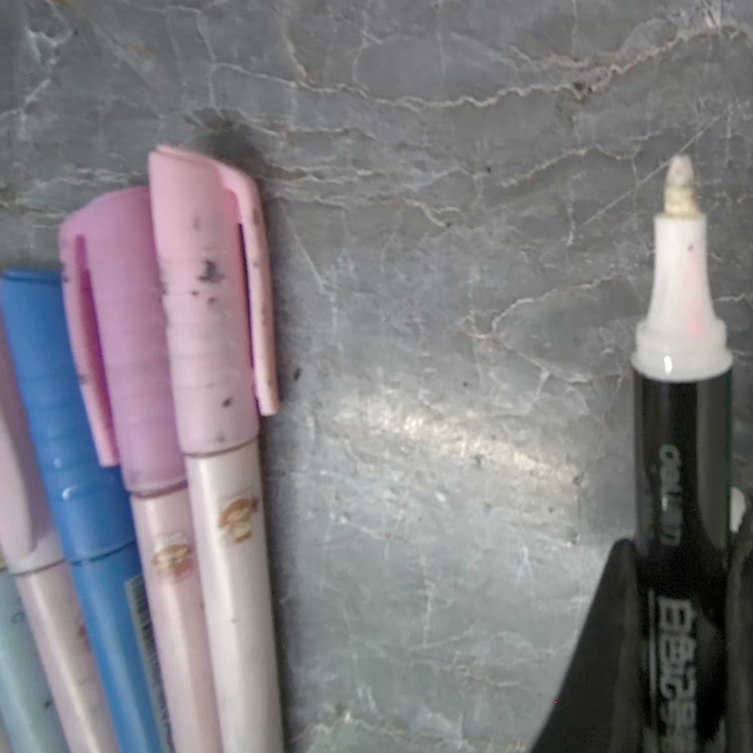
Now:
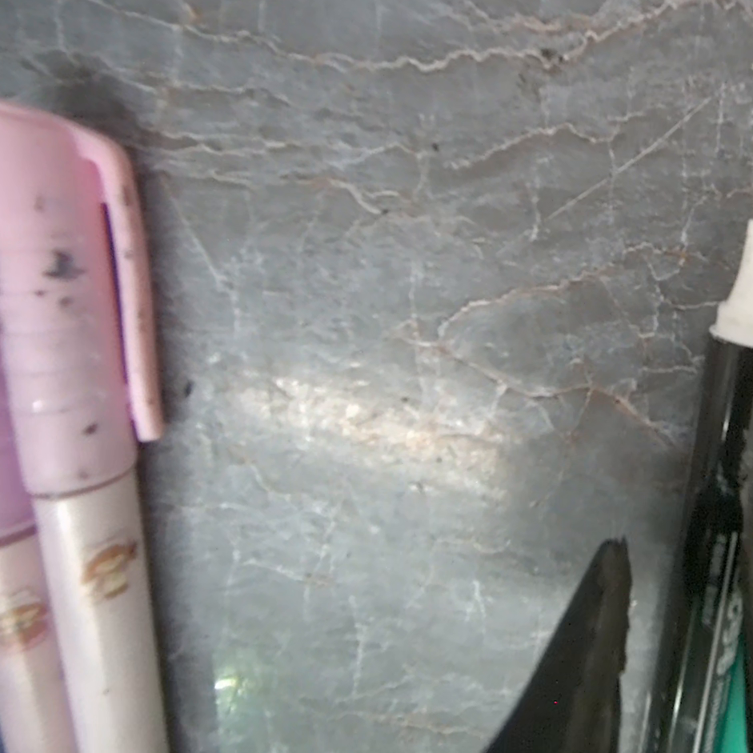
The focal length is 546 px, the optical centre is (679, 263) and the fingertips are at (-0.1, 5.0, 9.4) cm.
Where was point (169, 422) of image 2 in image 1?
[282, 401]
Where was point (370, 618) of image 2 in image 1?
[437, 576]
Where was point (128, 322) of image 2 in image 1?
[255, 317]
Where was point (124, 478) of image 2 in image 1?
[250, 444]
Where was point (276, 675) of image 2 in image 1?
[361, 623]
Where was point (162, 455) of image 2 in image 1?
[277, 429]
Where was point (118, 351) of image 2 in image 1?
[248, 341]
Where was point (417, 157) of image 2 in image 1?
[474, 178]
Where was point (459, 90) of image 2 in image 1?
[508, 121]
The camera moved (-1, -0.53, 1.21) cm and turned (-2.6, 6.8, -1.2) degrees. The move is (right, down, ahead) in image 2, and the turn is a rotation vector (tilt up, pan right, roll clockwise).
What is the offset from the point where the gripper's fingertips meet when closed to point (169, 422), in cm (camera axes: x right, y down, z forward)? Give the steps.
Match in image 1: (282, 401)
Lens distortion: small
Corrected for the turn = (282, 401) rotated by (2.6, -6.8, 1.2) degrees = (175, 378)
Shift in y = 378 − 422 = -44 px
Pixels from centre = 378 − 263 = 115 px
Depth = (focal length × move down − pixels from centre × move ahead) ÷ shift = (546 × (-0.53) − 115 × 1.21) ÷ (-44) = (-289.38 − 139.15) ÷ (-44) = -428.53 ÷ (-44) = 9.7 cm
Right of the camera ≈ -9.2 cm
Down from the camera ≈ 2.7 cm
Offset = (right, down, depth) − fingertips = (-9.2, 2.7, 9.7) − (-0.1, 5.0, 9.4) = (-9.1, -2.3, 0.3) cm
Would closing now pinch that exact spot? no
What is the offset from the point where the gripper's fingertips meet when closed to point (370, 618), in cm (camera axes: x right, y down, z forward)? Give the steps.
Match in image 1: (437, 576)
Lens distortion: small
Corrected for the turn = (437, 576) rotated by (2.6, -6.8, 1.2) degrees = (356, 556)
Shift in y = 556 − 618 = -62 px
Pixels from centre = 556 − 263 = 293 px
Depth = (focal length × move down − pixels from centre × move ahead) ÷ shift = (546 × (-0.53) − 293 × 1.21) ÷ (-62) = (-289.38 − 354.53) ÷ (-62) = -643.91 ÷ (-62) = 10.4 cm
Right of the camera ≈ -5.9 cm
Down from the camera ≈ 6.4 cm
Offset = (right, down, depth) − fingertips = (-5.9, 6.4, 10.4) − (-0.1, 5.0, 9.4) = (-5.8, 1.4, 1.0) cm
Would closing now pinch that exact spot? no
